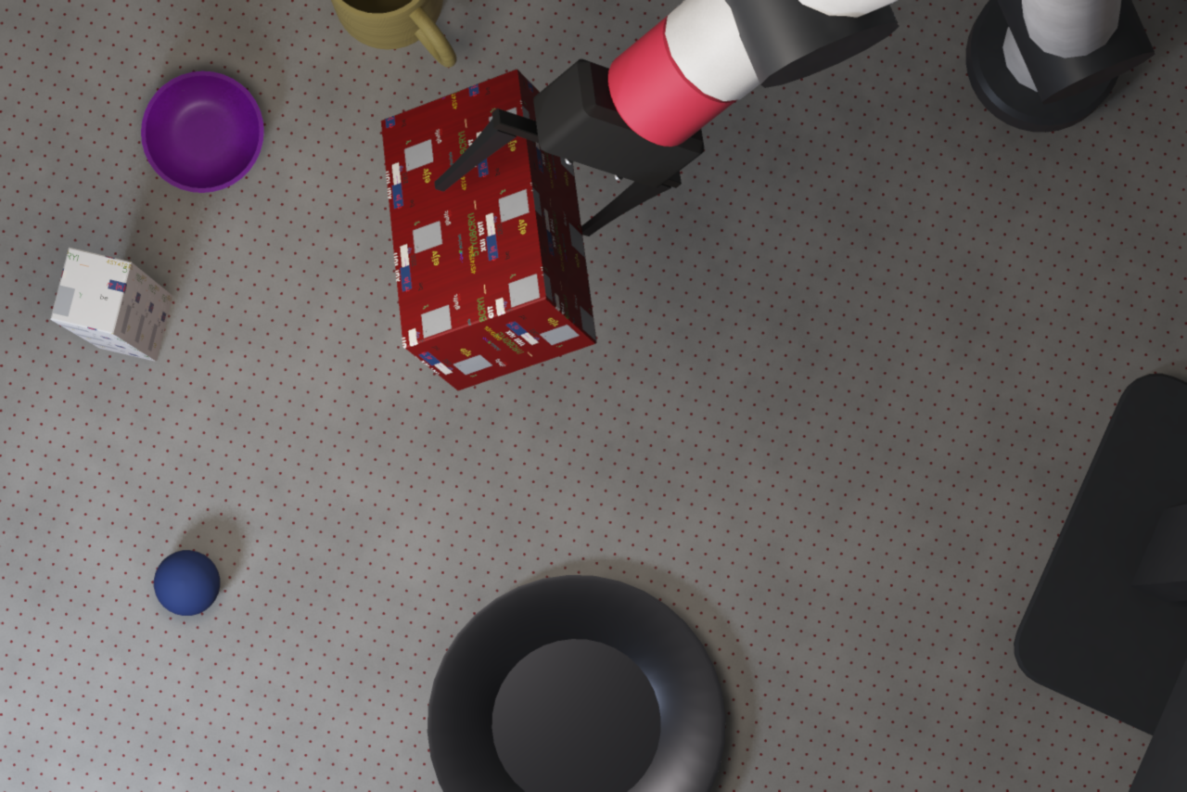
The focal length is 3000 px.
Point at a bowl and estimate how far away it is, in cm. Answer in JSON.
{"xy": [202, 132], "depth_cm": 198.6}
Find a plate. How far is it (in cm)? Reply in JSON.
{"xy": [576, 695], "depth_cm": 195.7}
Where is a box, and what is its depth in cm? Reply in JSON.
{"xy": [111, 304], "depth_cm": 179.8}
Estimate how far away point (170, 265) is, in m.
1.98
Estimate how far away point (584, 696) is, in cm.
195.7
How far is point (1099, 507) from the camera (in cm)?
196.1
